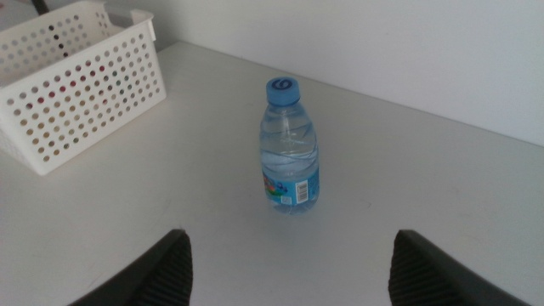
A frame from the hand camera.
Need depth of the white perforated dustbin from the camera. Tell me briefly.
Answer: Close to 514 mm.
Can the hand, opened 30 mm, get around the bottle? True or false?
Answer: false
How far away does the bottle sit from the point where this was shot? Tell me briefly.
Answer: Roughly 378 mm.
